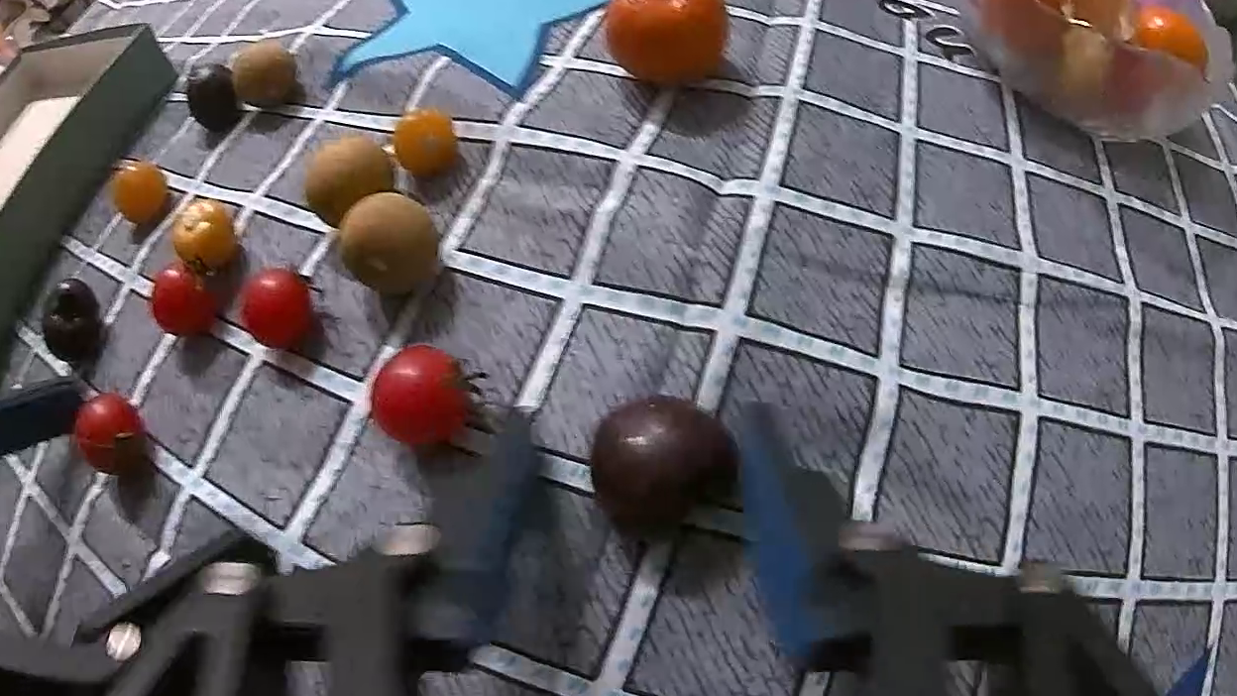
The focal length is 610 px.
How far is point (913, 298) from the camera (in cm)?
14.2
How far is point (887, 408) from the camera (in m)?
0.127
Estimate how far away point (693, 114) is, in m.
0.181
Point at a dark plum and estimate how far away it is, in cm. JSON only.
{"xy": [662, 461], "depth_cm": 10.7}
